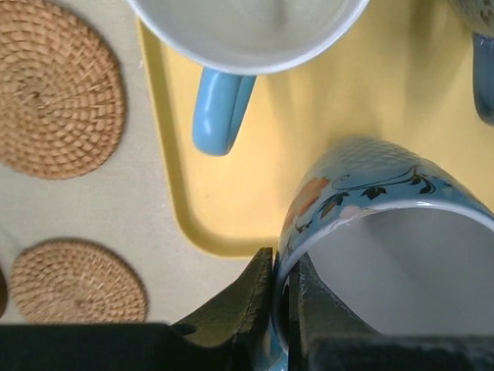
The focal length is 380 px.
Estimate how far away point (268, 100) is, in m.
0.224
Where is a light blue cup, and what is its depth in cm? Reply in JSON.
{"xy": [405, 249], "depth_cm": 18.6}
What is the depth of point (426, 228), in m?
0.178
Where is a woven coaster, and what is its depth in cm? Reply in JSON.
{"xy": [55, 90], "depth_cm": 22.2}
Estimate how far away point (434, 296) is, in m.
0.159
